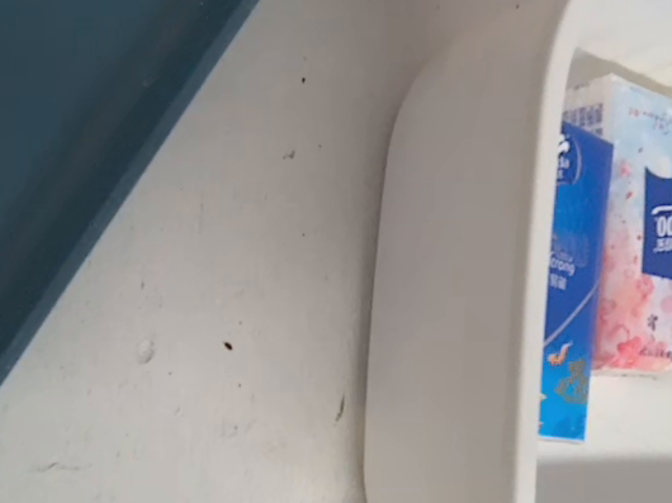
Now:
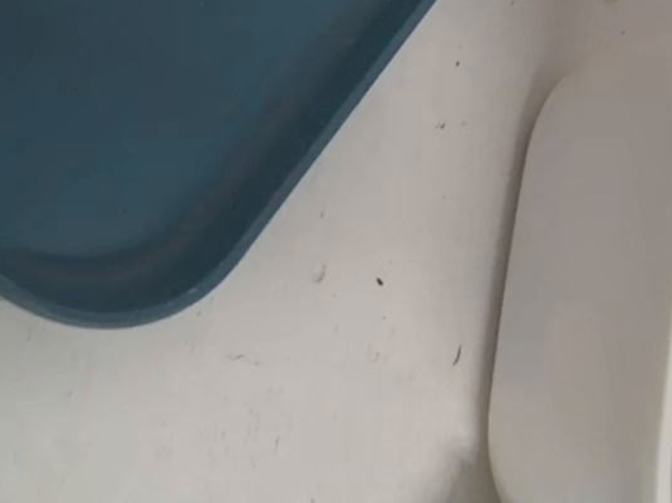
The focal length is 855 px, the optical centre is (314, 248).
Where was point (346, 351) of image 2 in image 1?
[194, 430]
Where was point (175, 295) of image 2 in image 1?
out of view
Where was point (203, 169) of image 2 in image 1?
out of view
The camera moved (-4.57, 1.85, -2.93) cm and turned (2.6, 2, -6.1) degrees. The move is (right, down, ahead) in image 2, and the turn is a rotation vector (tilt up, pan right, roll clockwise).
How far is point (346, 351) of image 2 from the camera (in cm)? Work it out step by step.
In image 1: (194, 430)
Lens distortion: small, but non-square pixels can throw off triangulation
Depth by eye ~ 21.5 cm
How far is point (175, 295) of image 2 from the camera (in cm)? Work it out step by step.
In image 1: out of view, so can't triangulate
Depth by eye ~ 16.8 cm
